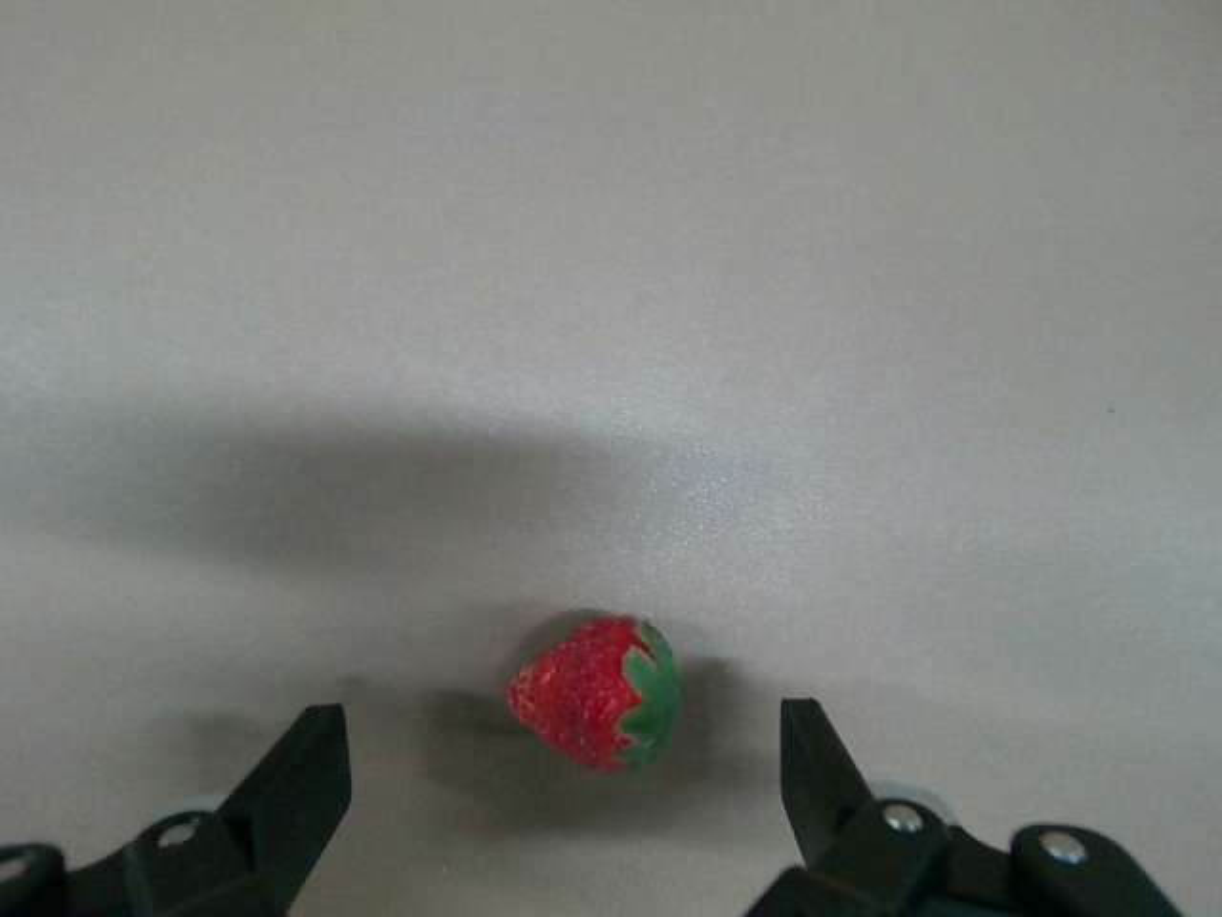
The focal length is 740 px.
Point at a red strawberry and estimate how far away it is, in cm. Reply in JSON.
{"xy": [600, 696], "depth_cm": 15.2}
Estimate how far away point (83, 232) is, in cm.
16.8
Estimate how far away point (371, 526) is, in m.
0.172
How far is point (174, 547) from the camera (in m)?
0.166
